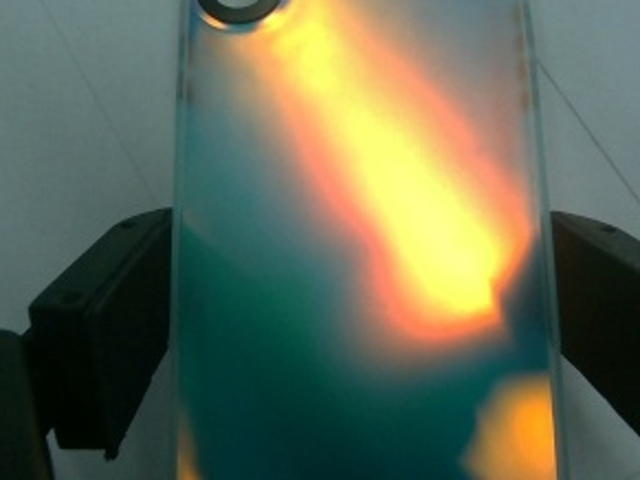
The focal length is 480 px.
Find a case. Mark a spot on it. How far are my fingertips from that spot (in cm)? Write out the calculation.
Where the fingertips would meet: at (351, 243), depth ≈ 11.2 cm
Case: at (359, 227), depth ≈ 8.2 cm
Ahead = object depth - fingertip depth = 8.2 - 11.2 = -3.0 cm
Right of the fingertips ≈ -0.1 cm
Down from the fingertips ≈ -0.4 cm
Straight-line distance = sqrt(ahead^2 + right^2 + down^2) = sqrt((-3.0)^2 + (-0.1)^2 + (-0.4)^2) = 3.0 cm
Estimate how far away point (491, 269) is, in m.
0.080
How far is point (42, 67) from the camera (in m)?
0.112
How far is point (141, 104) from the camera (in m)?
0.110
